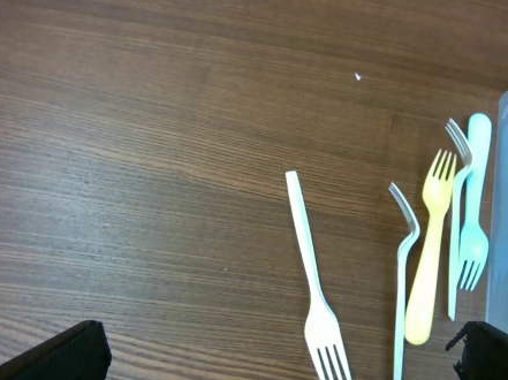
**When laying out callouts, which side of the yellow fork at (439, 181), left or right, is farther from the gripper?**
Right

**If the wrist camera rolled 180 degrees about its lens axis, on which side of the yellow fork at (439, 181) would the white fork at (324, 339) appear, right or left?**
Right

